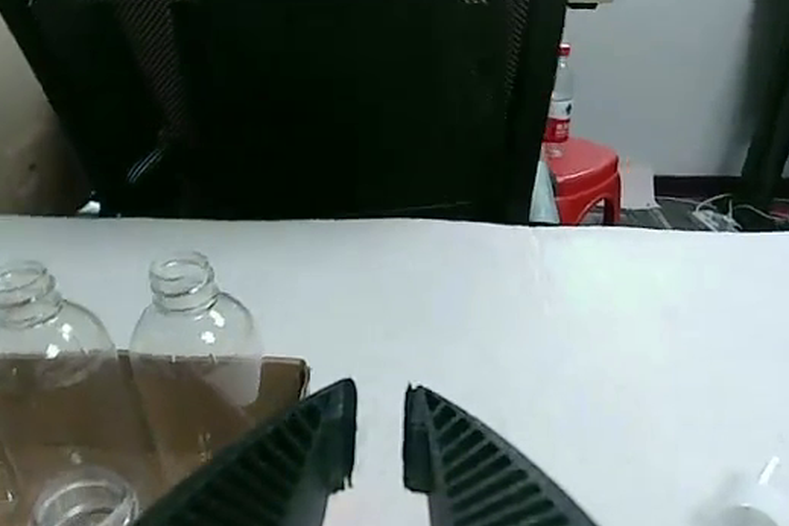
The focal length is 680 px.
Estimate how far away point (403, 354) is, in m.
0.360
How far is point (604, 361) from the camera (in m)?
0.359
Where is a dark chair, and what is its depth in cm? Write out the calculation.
Location: (275, 69)
Edges: (37, 76), (554, 76)
Size in pixels = 554 - 37 = 517 px
Actual size ≈ 46.9 cm
Depth = focal length · actual size / size in pixels = 680 · 46.9 / 517 = 61.7 cm
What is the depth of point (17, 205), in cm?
138.7
